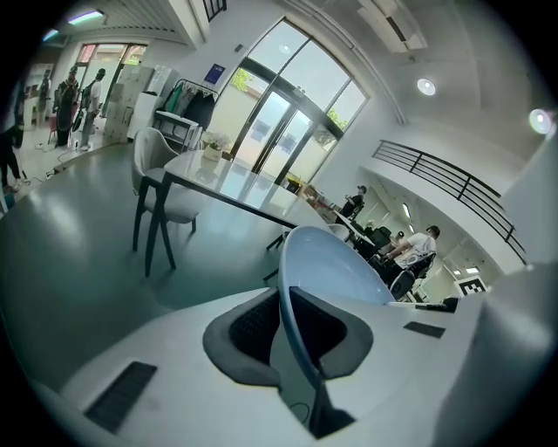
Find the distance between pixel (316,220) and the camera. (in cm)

About 103.1 cm.

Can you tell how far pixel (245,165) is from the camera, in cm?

About 343.3 cm.

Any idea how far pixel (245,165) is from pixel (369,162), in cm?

About 404.1 cm.

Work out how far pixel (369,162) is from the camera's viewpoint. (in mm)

About 3789 mm.

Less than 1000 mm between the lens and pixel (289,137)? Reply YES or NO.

NO.

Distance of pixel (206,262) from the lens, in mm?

About 975 mm.

